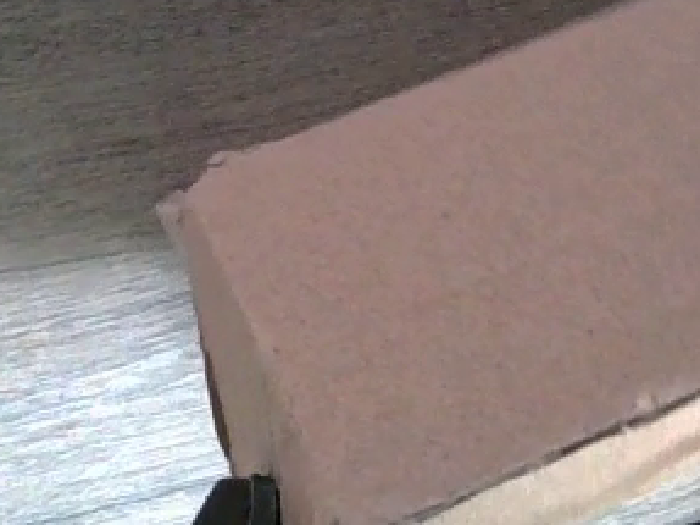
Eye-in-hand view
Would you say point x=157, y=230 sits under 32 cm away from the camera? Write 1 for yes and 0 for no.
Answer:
1
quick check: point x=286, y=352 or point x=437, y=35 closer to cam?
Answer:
point x=286, y=352
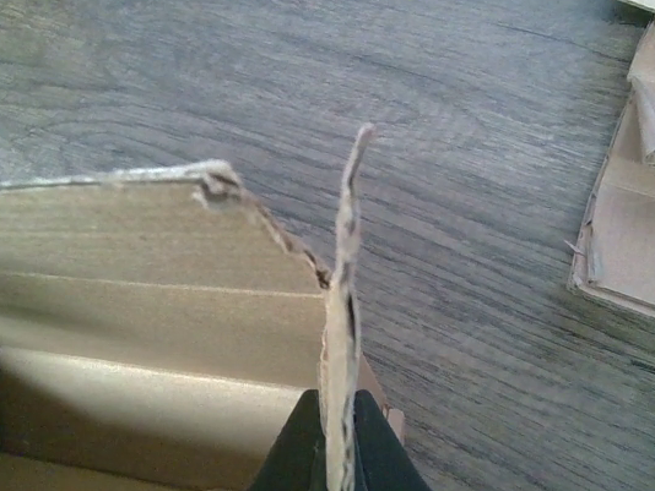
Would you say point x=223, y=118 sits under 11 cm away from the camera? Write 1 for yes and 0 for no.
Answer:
0
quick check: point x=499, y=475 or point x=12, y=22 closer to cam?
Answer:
point x=499, y=475
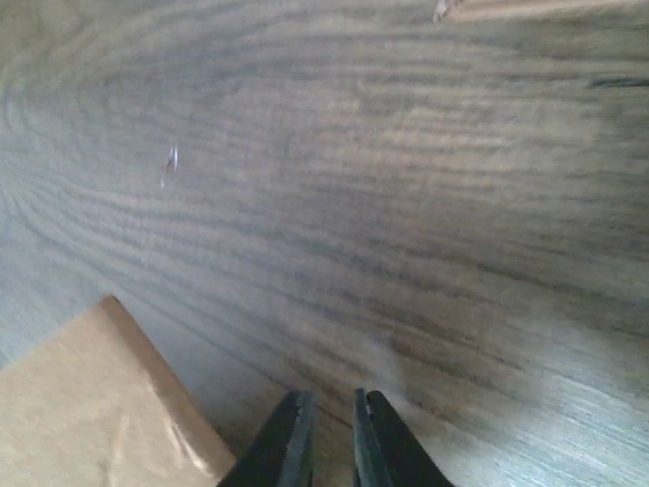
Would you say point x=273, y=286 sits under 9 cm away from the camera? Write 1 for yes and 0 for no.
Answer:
0
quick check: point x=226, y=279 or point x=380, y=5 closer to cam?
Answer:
point x=380, y=5
